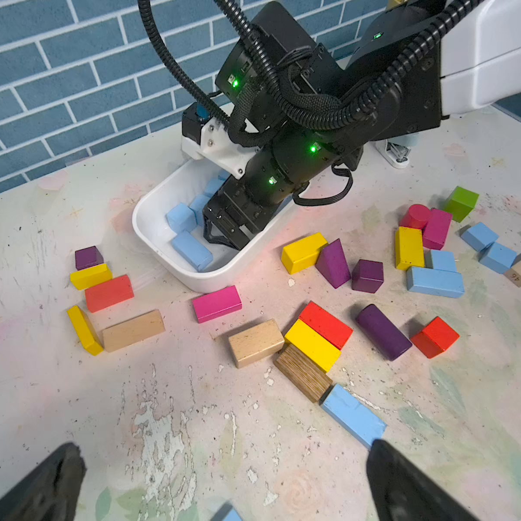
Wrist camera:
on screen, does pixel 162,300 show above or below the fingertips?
Above.

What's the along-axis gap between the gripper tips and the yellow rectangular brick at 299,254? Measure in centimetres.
29.5

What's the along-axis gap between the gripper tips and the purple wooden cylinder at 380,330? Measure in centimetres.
21.0

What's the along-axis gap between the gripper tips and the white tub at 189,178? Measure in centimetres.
38.5

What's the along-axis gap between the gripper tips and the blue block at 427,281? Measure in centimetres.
26.8

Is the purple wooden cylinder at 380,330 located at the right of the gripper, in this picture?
Yep.

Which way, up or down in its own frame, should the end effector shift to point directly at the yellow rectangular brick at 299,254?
down

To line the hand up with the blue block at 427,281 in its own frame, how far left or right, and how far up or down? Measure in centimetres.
26.2 to the right, 8.2 down

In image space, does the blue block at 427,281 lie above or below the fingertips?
Above.

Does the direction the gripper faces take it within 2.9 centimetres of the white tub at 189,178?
Nope.

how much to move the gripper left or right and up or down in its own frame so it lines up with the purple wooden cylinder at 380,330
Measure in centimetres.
18.1 to the right, 11.1 down

